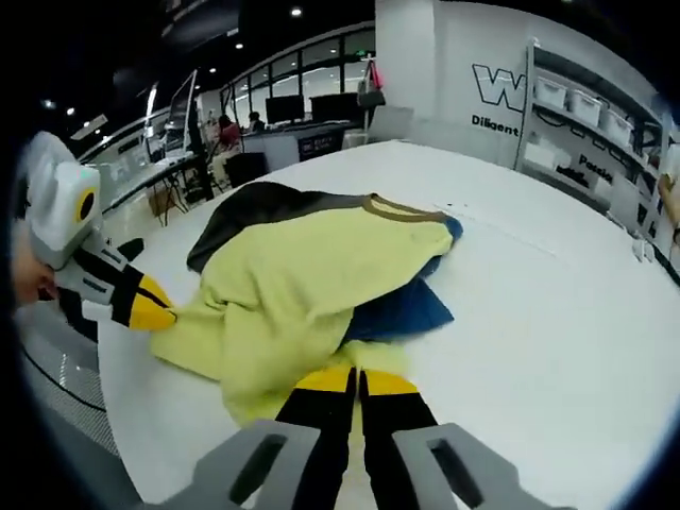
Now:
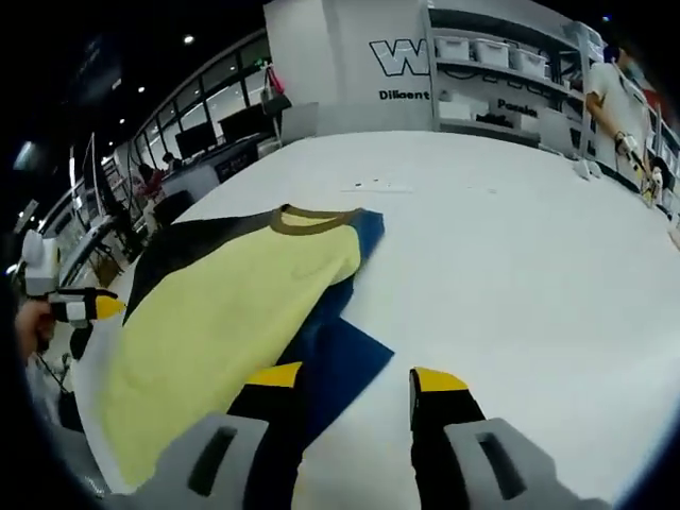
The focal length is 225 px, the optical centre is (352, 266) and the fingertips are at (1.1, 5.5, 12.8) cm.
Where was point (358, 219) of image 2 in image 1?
[443, 220]
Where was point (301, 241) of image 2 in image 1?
[390, 225]
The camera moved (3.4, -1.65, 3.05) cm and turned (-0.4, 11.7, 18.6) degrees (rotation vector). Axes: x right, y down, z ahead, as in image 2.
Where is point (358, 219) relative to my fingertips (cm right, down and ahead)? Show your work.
Same point in image 1: (443, 220)
Lens distortion: too large to triangulate
Depth by eye ~ 26.3 cm
Right of the camera = (x - centre x) * depth / focal length = (358 - 352) * 26.3 / 225 = 0.7 cm
Down from the camera = (y - centre y) * depth / focal length = (219 - 266) * 26.3 / 225 = -5.5 cm
From the fingertips = (right, down, depth) - fingertips = (0.7, -5.5, 26.3) - (1.1, 5.5, 12.8) = (-0.4, -11.0, 13.5) cm
If I closed now, would that point be between the fingertips? no
